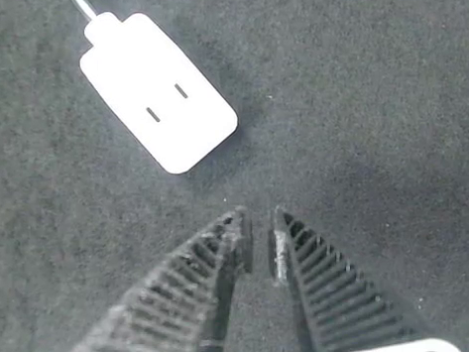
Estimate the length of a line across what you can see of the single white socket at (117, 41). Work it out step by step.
Real size ≈ 2.9 cm
Edges: (82, 73), (146, 15)
Size in the image = √((146 - 82)² + (73 - 15)²) = 86 px
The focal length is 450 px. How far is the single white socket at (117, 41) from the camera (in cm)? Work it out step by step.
Distance from the camera = focal length · real size / size in the image = 450 · 2.9 / 86 = 15.2 cm
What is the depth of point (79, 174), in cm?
16.6
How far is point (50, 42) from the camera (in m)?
0.164
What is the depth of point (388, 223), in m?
0.180
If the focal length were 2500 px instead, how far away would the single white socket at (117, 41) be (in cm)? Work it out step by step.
Distance from the camera = focal length · real size / size in the image = 2500 · 2.9 / 86 = 84.3 cm
